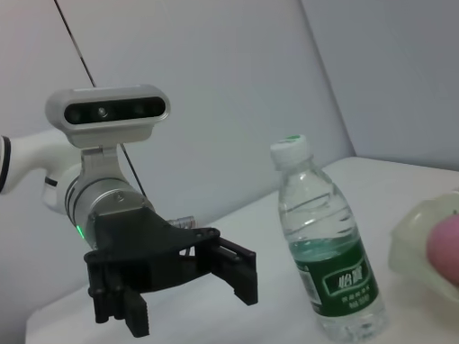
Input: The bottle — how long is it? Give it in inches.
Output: 7.1 in.
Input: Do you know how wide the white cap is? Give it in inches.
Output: 0.9 in.
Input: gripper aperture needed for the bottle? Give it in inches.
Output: 2.3 in.
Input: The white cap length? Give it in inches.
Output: 1.2 in.
